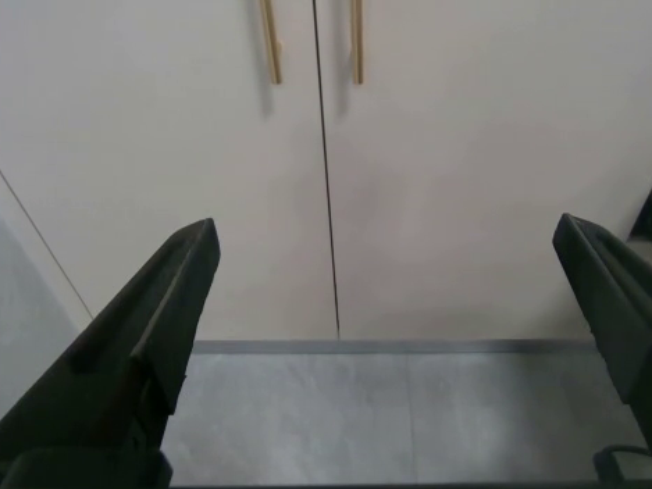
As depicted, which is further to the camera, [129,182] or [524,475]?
[524,475]

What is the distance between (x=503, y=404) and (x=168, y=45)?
766 millimetres

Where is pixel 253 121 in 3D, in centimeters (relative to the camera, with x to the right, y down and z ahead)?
(-8.2, -14.0, 53.0)

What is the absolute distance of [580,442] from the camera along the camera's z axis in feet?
2.41

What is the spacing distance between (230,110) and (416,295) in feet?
1.28

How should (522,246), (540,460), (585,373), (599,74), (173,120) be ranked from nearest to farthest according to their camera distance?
(599,74) < (173,120) < (522,246) < (540,460) < (585,373)

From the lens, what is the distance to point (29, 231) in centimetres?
65.9

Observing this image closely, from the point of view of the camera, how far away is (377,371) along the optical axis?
884 millimetres

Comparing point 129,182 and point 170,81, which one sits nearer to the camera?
point 170,81

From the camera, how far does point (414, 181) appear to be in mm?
571

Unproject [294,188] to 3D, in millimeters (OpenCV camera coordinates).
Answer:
(-40, -71, 590)

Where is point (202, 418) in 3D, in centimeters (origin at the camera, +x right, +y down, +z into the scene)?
(-22.5, 32.0, 83.9)

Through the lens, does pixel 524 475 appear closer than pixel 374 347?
Yes

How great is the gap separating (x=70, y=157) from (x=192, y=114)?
173 mm

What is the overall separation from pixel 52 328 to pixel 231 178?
41.9cm

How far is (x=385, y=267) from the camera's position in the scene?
0.68m

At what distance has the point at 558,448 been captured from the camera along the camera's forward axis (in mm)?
734

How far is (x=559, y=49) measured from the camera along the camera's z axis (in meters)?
0.45

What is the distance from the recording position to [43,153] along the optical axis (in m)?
0.57

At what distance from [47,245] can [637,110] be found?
78.6cm

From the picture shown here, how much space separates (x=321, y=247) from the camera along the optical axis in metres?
0.66

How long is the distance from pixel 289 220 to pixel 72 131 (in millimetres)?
276

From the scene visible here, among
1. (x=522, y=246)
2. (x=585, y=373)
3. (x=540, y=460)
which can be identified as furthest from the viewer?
(x=585, y=373)
